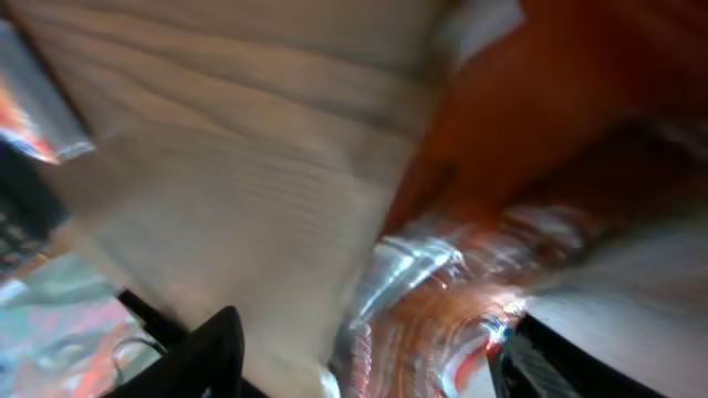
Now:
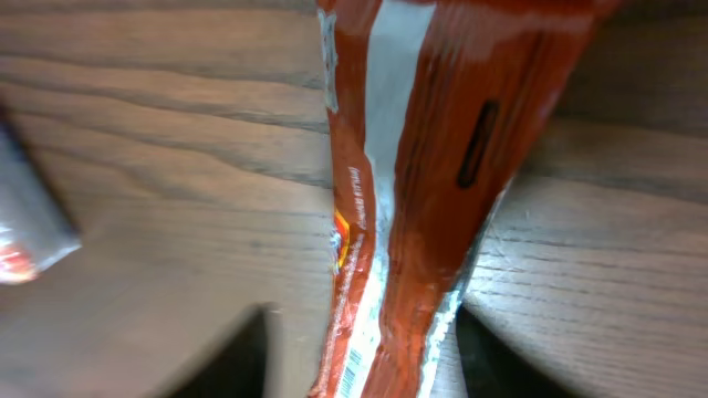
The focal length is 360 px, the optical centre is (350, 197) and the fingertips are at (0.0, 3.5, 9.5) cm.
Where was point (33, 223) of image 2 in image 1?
[51, 121]
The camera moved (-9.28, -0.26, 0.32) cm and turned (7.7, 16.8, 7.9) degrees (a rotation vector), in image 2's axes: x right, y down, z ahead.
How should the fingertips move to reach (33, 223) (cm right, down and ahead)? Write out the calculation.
Same point in image 1: (51, 121)
Lens distortion: small
With the camera's turn undone = (51, 121) rotated by (-7.7, -16.8, -7.9) degrees = (-195, 217)
Disparity in x = -195 - 33 = -228 px
Pixels from centre = -195 - 350 = -545 px
Depth = (focal length × move right - pixels from centre × move ahead) / disparity = (360 × (-9.28) - (-545) × 0.32) / (-228) = (-3340.8 - (-174.4)) / (-228) = -3166.4 / (-228) = 13.9 cm
Right of the camera ≈ -12.4 cm
Down from the camera ≈ 1.0 cm
From the fingertips = (right, down, depth) - fingertips = (-12.4, 1.0, 13.9) - (0.0, 3.5, 9.5) = (-12.4, -2.5, 4.4) cm
Between the fingers? no
